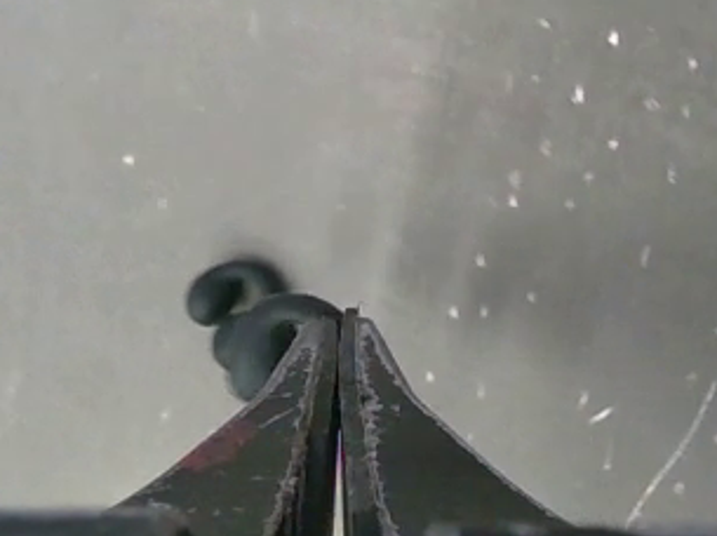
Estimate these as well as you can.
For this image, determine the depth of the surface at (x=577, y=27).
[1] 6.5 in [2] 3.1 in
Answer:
1
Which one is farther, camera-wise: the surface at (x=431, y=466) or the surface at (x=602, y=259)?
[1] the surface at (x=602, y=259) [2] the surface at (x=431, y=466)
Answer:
1
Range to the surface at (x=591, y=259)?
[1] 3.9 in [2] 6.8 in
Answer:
2
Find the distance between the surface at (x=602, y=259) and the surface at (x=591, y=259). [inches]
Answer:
0.1 in
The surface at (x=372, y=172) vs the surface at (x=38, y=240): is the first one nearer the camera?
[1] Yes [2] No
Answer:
1
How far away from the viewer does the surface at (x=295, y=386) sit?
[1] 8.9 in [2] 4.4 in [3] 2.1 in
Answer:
2
